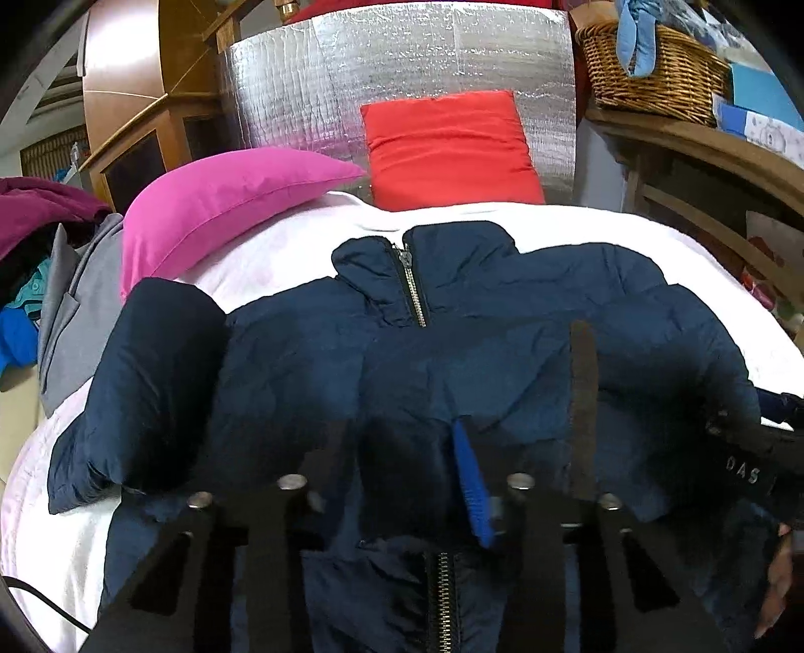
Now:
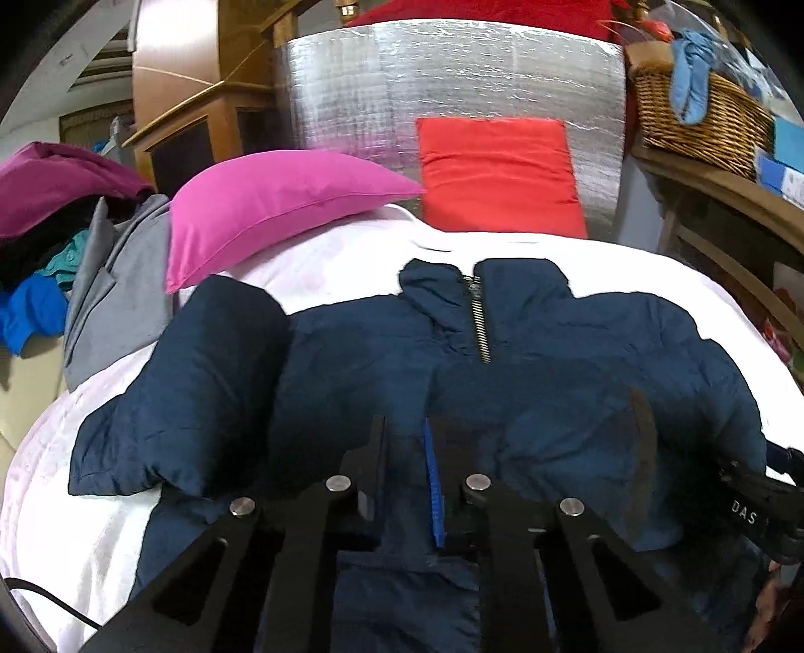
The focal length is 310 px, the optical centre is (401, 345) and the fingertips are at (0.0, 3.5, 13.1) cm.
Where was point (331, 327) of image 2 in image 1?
[269, 317]
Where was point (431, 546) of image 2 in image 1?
[367, 534]
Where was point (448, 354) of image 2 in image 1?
[383, 328]
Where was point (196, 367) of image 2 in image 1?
[123, 364]
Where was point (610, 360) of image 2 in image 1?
[564, 315]
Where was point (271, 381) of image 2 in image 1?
[207, 375]
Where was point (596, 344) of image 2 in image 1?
[547, 299]
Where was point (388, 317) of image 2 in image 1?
[323, 300]
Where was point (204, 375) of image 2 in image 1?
[129, 371]
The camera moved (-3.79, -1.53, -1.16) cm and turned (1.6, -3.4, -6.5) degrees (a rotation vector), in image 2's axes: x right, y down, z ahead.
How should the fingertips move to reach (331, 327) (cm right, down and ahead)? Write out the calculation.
Match in image 1: (269, 317)
Lens distortion: too large to triangulate
Estimated depth ≈ 28.8 cm
Right of the camera = (x - centre x) × depth / focal length = (331 - 401) × 28.8 / 310 = -6.5 cm
Down from the camera = (y - centre y) × depth / focal length = (327 - 345) × 28.8 / 310 = -1.7 cm
From the fingertips = (right, down, depth) - fingertips = (-6.5, -1.7, 28.8) - (0.0, 3.5, 13.1) = (-6.5, -5.2, 15.7) cm
Would the fingertips close on that exact spot? no
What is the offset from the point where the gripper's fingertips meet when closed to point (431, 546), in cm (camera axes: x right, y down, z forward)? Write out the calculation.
Match in image 1: (367, 534)
Lens distortion: too large to triangulate
Estimated depth ≈ 14.4 cm
Right of the camera ≈ 1.7 cm
Down from the camera ≈ 11.1 cm
From the fingertips = (right, down, depth) - fingertips = (1.7, 11.1, 14.4) - (0.0, 3.5, 13.1) = (1.7, 7.6, 1.3) cm
Would the fingertips close on that exact spot? no
